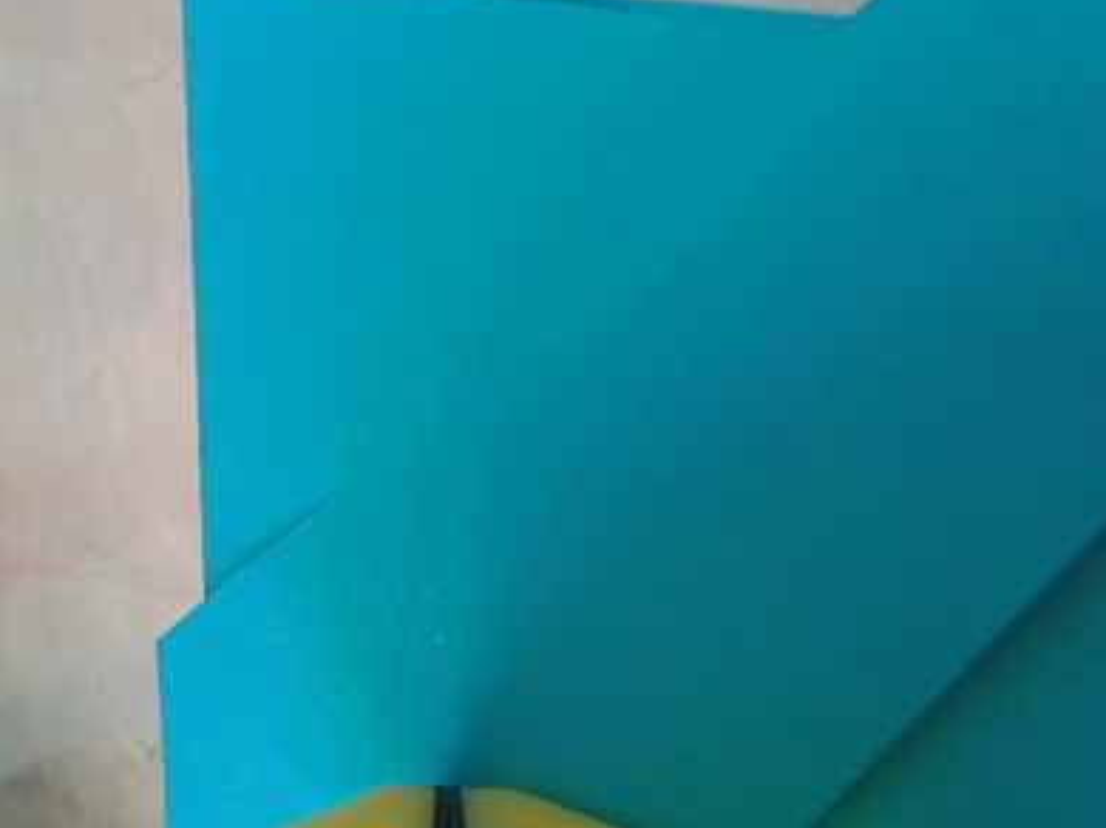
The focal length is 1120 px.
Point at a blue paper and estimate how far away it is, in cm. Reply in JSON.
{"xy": [670, 565], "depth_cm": 7.2}
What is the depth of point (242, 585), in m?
0.104
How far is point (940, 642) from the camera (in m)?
0.062
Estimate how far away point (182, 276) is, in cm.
10.8
